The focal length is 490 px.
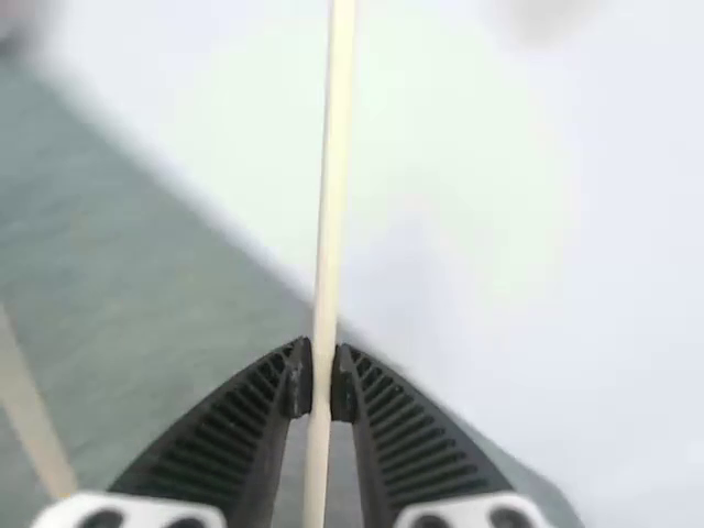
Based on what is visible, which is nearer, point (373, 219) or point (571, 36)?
point (571, 36)

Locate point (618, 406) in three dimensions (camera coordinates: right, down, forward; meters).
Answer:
(0.279, 0.155, 0.544)

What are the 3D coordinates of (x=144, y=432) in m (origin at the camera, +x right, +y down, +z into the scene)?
(-0.172, 0.133, 0.393)

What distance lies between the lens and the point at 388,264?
53.7 centimetres

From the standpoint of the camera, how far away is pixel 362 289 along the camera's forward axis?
56.7 cm

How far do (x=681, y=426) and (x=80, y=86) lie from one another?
29.25 inches

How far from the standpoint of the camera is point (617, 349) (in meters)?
0.50

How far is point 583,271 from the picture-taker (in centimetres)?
47.2

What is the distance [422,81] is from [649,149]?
0.19 meters

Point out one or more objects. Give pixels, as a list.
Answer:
- single stick (334, 165)

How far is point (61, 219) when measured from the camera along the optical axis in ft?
1.50

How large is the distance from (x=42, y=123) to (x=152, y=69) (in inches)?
4.84

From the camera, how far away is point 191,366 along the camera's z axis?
1.476ft

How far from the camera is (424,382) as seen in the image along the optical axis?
2.013ft

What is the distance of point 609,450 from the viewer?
22.96 inches

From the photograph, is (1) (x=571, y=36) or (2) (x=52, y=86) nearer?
(1) (x=571, y=36)

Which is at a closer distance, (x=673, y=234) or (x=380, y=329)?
(x=673, y=234)

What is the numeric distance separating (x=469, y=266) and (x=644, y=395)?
0.764 ft
